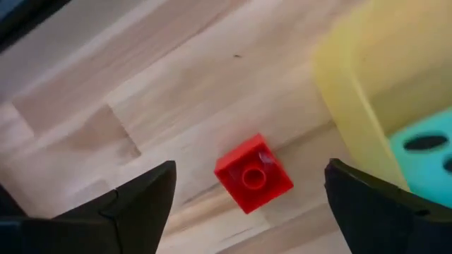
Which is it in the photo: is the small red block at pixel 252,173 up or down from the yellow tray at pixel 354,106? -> Down
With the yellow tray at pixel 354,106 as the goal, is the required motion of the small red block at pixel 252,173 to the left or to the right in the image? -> Right
